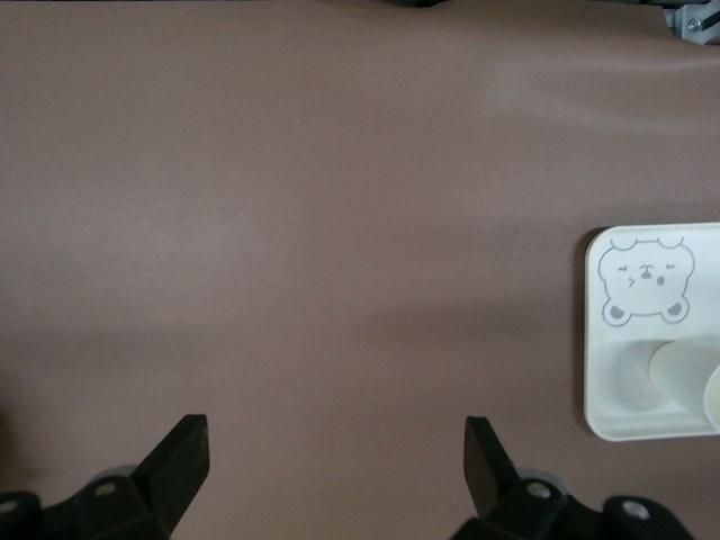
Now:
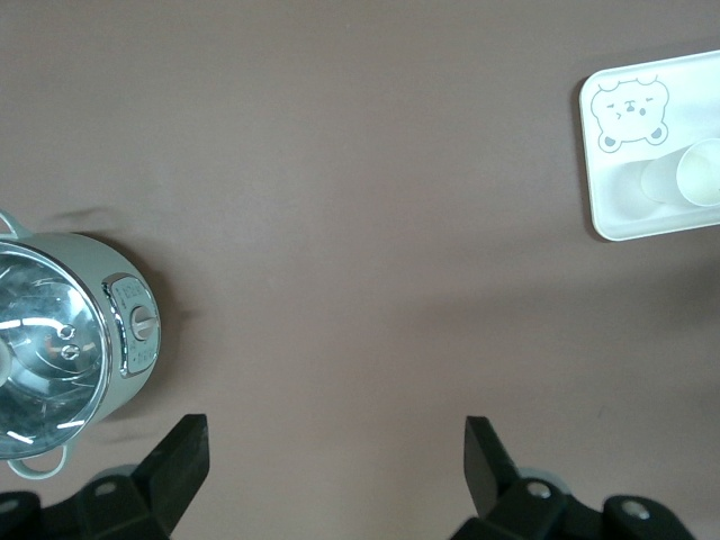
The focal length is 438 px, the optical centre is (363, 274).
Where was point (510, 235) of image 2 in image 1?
[478, 416]
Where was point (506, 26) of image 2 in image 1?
[504, 152]
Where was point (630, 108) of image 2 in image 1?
[646, 274]
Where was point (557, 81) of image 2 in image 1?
[560, 229]
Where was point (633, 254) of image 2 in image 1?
[630, 454]
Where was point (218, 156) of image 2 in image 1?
[103, 272]
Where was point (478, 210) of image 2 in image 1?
[441, 380]
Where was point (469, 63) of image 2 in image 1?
[451, 192]
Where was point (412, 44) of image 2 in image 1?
[380, 158]
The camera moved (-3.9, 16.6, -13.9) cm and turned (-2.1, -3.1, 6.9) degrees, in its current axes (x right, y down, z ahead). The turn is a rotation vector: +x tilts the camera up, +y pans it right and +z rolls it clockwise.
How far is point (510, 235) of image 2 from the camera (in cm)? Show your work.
In image 1: (478, 416)
Lens distortion: small
Corrected for the turn = (478, 416) rotated by (2.1, 3.1, -6.9) degrees = (518, 384)
Shift in y = 384 - 235 = 149 px
Pixels from centre = 384 - 274 = 110 px
Depth = (focal length × move down - pixels from centre × move ahead) / shift = (438 × 16.6 - 110 × (-13.9)) / 149 = (7270.8 - (-1529)) / 149 = 8799.8 / 149 = 59.1 cm
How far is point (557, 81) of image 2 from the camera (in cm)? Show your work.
In image 1: (560, 229)
Lens distortion: small
Corrected for the turn = (560, 229) rotated by (2.1, 3.1, -6.9) degrees = (582, 186)
Shift in y = 186 - 81 = 105 px
Pixels from centre = 186 - 274 = -88 px
Depth = (focal length × move down - pixels from centre × move ahead) / shift = (438 × 16.6 - (-88) × (-13.9)) / 105 = (7270.8 - 1223.2) / 105 = 6047.6 / 105 = 57.6 cm
